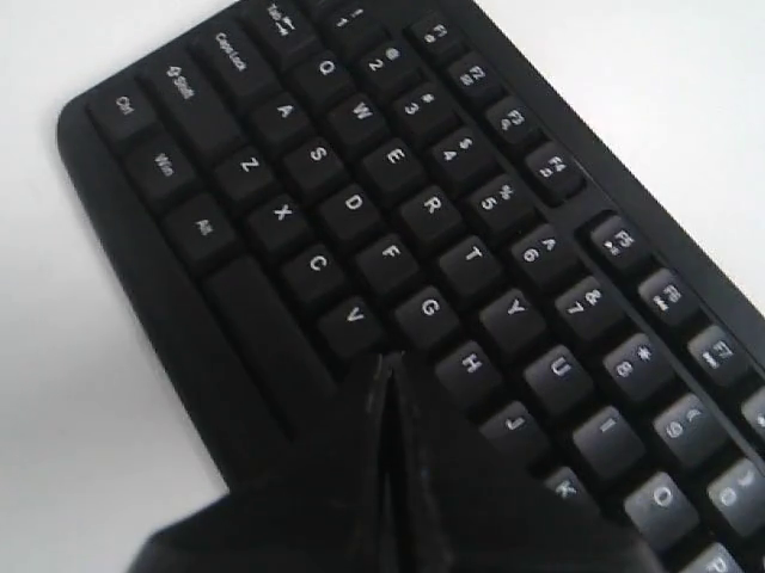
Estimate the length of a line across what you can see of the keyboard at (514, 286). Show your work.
True size ≈ 17.3 cm
Edges: (124, 286), (733, 286)
Apparent size = 733 - 124 = 609 px
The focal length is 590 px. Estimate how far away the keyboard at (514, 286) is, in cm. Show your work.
Distance from the camera = focal length · true size / apparent size = 590 · 17.3 / 609 = 16.8 cm
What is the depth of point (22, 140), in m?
0.200
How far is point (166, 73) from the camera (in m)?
0.188
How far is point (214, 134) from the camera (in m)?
0.181
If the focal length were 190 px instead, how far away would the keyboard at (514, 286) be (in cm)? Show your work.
Distance from the camera = focal length · true size / apparent size = 190 · 17.3 / 609 = 5.4 cm
